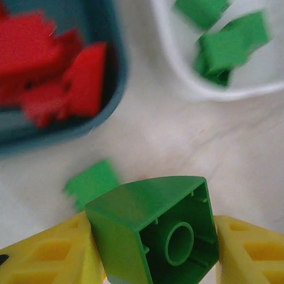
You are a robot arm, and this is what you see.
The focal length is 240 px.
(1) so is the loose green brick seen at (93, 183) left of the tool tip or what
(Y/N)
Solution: Y
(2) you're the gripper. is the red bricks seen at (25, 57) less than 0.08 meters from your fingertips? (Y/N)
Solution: N
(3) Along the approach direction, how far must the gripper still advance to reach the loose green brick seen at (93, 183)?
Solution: 3.6 inches or so.
